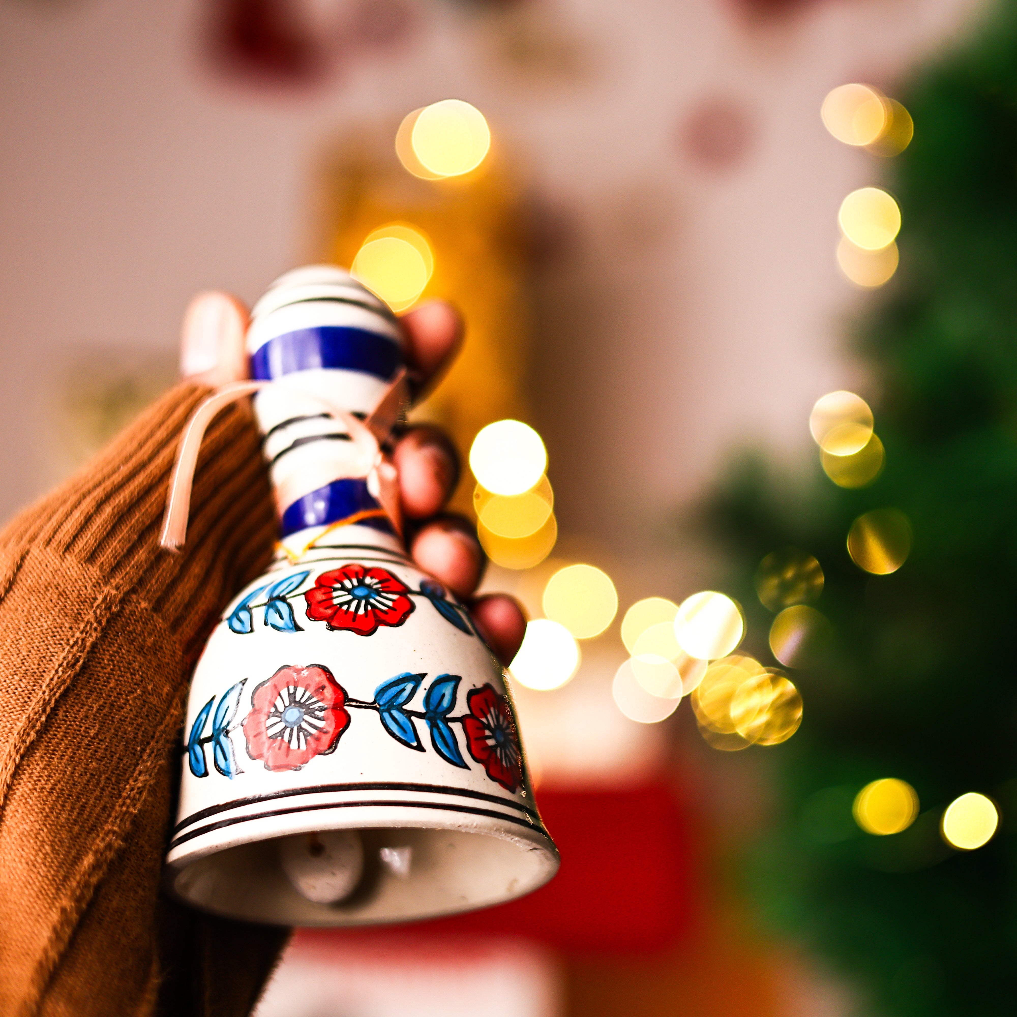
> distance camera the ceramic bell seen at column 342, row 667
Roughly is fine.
29 centimeters
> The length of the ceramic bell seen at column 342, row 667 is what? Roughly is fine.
14 centimeters
